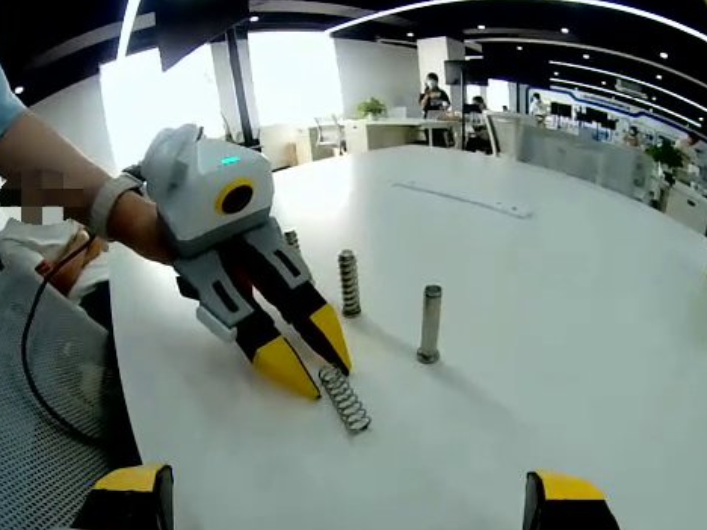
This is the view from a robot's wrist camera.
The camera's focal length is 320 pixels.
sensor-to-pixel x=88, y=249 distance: 0.939 m
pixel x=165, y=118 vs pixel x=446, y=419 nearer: pixel x=446, y=419
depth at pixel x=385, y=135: 3.595 m
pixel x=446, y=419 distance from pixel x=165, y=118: 4.507 m
